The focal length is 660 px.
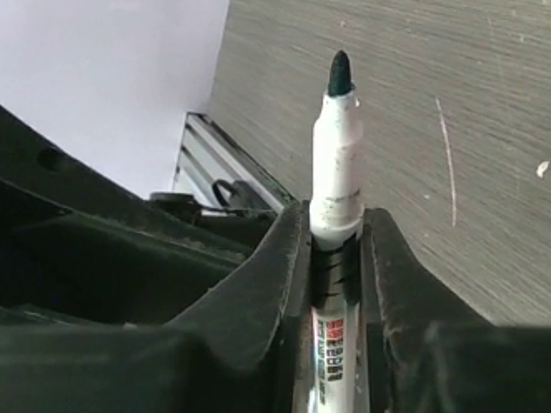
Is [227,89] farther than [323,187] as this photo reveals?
Yes

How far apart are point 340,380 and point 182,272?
0.192ft

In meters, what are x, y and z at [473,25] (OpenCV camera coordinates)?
(0.115, -0.104, 0.362)

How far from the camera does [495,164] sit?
13.50 inches

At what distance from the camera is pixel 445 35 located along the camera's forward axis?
1.260 feet

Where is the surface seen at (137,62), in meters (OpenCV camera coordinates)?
(-0.163, -0.172, 0.785)

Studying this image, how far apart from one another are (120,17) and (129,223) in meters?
0.635

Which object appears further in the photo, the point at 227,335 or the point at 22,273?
the point at 22,273

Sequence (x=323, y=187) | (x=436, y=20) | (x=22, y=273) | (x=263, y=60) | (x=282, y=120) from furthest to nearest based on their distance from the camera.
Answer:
(x=263, y=60), (x=282, y=120), (x=436, y=20), (x=22, y=273), (x=323, y=187)

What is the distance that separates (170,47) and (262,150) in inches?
9.47

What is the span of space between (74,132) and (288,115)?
0.329m

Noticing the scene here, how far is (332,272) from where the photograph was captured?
0.404ft

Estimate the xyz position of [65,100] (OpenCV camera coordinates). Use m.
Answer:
(-0.241, -0.124, 0.777)

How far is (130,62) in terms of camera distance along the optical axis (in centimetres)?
78.1

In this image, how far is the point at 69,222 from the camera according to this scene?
0.582ft

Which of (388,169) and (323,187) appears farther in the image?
(388,169)

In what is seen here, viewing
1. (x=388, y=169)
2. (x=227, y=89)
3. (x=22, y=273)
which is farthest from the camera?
(x=227, y=89)

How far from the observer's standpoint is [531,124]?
0.319 m

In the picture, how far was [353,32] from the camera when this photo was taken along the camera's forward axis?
48.4 cm

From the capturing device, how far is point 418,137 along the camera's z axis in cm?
40.5

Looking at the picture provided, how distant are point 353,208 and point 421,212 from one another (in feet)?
0.967

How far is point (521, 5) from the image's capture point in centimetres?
32.7

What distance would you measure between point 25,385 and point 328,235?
0.087 m
